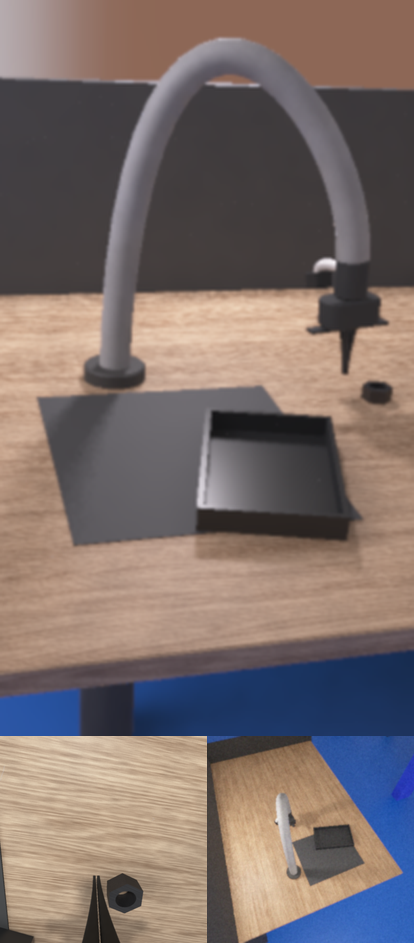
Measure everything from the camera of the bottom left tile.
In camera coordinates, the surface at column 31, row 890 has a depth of 15.2 cm.
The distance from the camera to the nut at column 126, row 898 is 16.3 cm.
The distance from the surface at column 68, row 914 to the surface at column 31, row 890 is 6.4 cm.
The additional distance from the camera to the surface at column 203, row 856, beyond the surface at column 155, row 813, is 2.6 cm.
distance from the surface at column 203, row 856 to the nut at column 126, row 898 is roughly 10.5 cm
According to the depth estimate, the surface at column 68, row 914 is 17.3 cm from the camera.
